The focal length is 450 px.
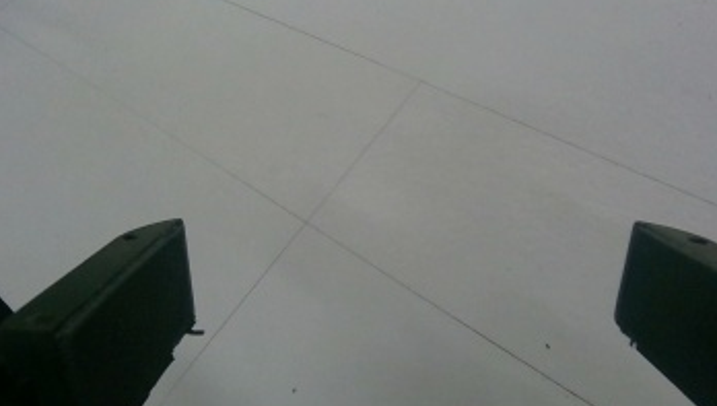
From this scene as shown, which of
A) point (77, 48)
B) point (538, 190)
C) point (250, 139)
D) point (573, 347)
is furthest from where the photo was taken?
point (77, 48)

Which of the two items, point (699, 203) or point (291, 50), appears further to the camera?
point (291, 50)

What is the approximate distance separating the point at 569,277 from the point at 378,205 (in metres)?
0.083

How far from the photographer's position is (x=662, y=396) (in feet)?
0.479

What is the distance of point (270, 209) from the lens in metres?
0.208

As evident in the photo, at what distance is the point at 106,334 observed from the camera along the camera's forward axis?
0.217 ft

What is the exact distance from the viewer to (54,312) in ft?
0.200

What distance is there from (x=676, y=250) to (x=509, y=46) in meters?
0.177

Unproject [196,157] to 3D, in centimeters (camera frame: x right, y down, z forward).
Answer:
(-8.3, -2.3, 23.0)

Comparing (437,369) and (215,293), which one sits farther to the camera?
(215,293)

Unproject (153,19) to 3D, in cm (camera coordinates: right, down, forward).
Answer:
(-13.2, -11.8, 29.0)

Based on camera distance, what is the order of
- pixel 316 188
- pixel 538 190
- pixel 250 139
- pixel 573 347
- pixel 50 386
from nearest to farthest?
pixel 50 386 < pixel 573 347 < pixel 538 190 < pixel 316 188 < pixel 250 139

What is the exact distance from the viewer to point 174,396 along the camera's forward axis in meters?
0.175

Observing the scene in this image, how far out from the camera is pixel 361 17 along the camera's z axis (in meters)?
0.257

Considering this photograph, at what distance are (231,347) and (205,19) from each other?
205mm

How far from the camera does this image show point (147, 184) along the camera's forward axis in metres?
0.228

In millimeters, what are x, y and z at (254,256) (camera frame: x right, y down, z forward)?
(-46, 24, 198)

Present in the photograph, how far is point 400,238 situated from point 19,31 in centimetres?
30.7

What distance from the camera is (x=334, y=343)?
174mm

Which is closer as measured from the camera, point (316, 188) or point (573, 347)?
point (573, 347)

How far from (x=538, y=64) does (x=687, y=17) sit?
75mm

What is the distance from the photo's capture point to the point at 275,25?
0.267 m

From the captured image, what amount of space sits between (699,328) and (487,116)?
15.2 centimetres
